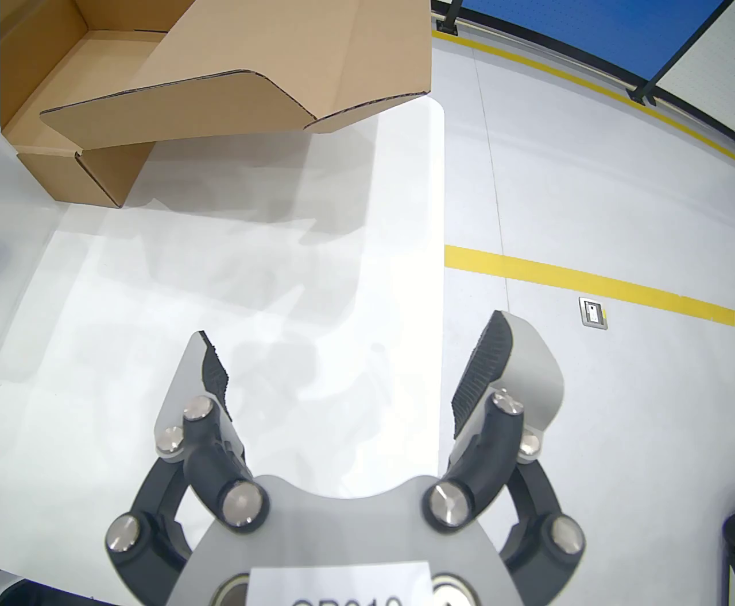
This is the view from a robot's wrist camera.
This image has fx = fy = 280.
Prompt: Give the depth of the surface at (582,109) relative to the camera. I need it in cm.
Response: Approx. 113.5 cm

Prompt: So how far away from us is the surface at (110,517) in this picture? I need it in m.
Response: Approx. 0.180 m

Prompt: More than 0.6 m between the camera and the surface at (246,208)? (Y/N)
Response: N

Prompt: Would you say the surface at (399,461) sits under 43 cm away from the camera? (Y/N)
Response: Y

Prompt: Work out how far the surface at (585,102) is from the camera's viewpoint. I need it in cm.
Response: Approx. 115.4 cm

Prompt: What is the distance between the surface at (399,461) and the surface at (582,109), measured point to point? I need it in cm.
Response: Approx. 164.9 cm

